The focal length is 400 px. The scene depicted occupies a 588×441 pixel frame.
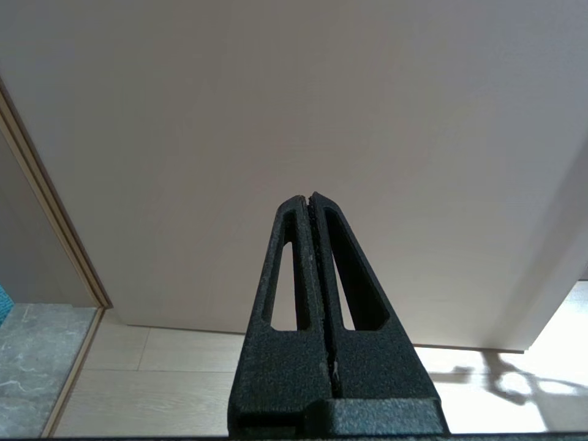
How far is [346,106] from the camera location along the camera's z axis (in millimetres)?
566

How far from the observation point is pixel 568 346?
0.936 m

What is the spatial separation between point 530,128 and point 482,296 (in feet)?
1.195

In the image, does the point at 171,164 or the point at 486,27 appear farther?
the point at 171,164

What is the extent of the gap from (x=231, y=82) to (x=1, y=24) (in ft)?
1.048

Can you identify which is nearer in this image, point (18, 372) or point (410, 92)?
point (410, 92)

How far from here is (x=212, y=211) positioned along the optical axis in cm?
70.6

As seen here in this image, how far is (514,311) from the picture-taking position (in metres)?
0.831

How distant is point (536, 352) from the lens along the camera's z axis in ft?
3.037

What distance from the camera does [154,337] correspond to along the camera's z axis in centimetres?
94.0

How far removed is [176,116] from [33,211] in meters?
0.408

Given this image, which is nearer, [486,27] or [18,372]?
[486,27]

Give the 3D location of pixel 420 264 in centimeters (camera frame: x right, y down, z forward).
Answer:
(23.4, 8.3, 75.9)

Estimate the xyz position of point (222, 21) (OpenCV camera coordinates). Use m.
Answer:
(-0.092, -0.252, 0.502)

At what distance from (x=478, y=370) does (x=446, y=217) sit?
42.1 centimetres

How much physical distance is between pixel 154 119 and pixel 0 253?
22.86 inches

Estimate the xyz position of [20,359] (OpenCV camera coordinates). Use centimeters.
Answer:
(-63.4, 32.3, 87.7)

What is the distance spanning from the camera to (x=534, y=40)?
1.636ft

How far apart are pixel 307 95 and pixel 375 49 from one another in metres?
0.104

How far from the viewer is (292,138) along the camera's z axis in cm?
60.4

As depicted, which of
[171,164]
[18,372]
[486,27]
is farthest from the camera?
[18,372]

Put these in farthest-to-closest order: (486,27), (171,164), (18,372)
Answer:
(18,372)
(171,164)
(486,27)

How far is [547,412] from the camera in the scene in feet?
2.727
